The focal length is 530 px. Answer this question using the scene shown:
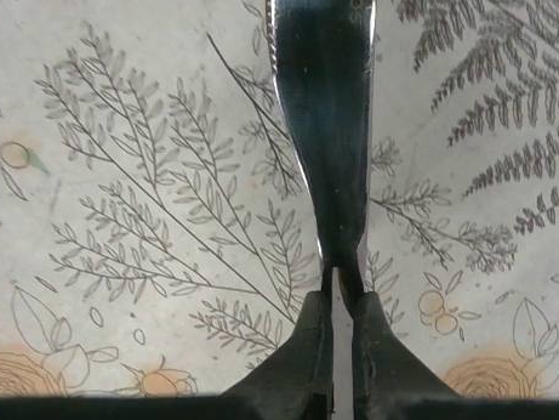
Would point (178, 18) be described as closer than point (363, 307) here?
No

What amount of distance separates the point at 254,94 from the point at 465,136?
0.066 meters

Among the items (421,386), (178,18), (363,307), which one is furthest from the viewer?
(178,18)

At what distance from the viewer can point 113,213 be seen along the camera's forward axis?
0.173 m

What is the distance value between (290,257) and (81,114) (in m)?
0.076

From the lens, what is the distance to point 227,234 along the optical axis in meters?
0.173

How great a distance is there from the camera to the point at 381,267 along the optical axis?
0.572 ft

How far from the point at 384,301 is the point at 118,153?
0.098 meters

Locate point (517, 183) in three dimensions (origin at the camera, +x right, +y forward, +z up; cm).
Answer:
(7.8, 16.4, 0.9)

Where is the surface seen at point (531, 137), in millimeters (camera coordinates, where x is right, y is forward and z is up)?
(80, 159, 23)

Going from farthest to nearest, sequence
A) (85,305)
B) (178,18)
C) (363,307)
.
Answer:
(85,305) > (178,18) > (363,307)

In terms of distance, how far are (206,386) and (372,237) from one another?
0.081 meters

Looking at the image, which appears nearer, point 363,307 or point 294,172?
point 363,307

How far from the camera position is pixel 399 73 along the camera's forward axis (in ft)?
0.514

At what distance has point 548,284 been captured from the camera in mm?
173

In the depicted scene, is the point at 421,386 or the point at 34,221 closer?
the point at 421,386

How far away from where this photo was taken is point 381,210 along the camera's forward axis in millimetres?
169

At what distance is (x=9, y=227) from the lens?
176 millimetres

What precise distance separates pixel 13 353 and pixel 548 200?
189mm

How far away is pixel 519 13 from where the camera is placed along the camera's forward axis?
0.150 meters

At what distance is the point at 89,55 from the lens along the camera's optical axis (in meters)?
0.160

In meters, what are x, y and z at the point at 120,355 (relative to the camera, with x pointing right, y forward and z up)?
(-0.054, 0.188, -0.051)

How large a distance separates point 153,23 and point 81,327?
102 mm
